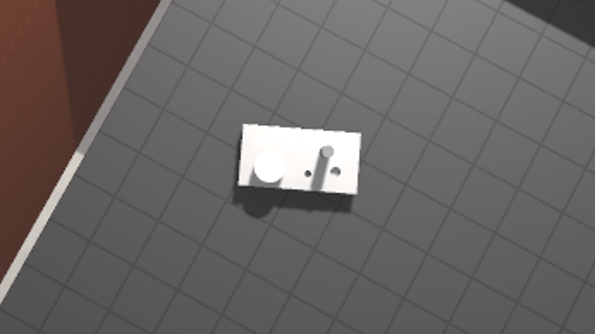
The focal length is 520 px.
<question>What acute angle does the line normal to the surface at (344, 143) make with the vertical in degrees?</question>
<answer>0°</answer>
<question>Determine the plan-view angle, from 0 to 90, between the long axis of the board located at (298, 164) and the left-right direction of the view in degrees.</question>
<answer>4°</answer>
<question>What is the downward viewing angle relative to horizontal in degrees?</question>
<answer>87°</answer>
